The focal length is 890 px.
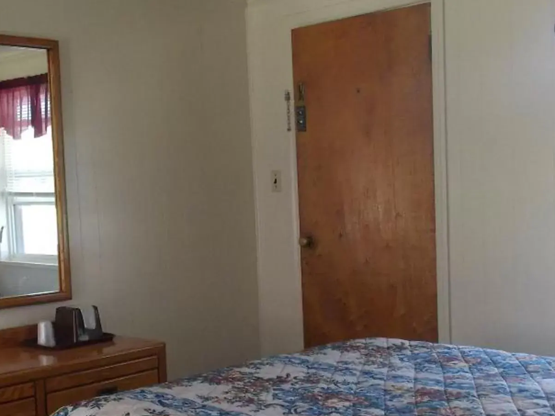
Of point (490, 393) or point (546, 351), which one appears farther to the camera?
point (546, 351)

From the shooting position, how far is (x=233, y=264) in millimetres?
4804

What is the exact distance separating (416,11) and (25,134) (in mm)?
1879

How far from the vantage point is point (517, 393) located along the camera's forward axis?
254cm

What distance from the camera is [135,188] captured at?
4324 mm

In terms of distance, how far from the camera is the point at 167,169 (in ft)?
14.7

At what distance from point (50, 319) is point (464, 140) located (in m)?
2.02

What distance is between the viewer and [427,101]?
14.0 ft

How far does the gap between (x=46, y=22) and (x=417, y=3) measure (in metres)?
1.70

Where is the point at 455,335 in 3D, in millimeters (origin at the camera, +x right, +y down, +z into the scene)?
(818, 597, 4195)

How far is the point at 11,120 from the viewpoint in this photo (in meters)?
3.78

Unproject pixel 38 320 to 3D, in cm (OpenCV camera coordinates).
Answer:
(-106, 50, 386)

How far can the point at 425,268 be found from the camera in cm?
429

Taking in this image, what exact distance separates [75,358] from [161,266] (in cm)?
107

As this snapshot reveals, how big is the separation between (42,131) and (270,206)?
4.77ft

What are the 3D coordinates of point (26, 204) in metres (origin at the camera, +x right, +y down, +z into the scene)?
(-1.09, -0.02, 3.81)

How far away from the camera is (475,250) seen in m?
4.12

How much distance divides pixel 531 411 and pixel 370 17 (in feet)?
8.39

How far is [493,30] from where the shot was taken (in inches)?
159

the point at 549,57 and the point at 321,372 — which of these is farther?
the point at 549,57
